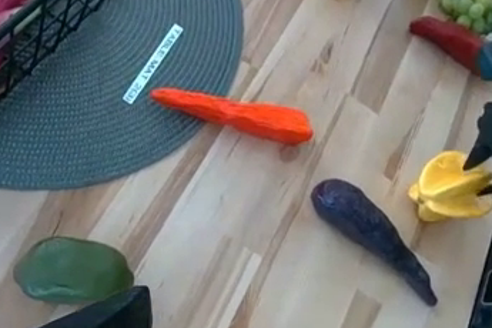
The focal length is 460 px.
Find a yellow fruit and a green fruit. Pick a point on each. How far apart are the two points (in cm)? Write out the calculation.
Yellow fruit: at (447, 186), depth: about 44.6 cm
Green fruit: at (73, 270), depth: about 31.2 cm
Offset across the image: about 30.7 cm
Depth offset = 44.6 - 31.2 = 13.4 cm
Total distance = sqrt(offset across the image^2 + depth offset^2) = sqrt(30.7^2 + 13.4^2) = 33.5 cm
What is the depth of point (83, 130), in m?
0.379
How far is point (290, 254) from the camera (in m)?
0.424
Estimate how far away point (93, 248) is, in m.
0.323
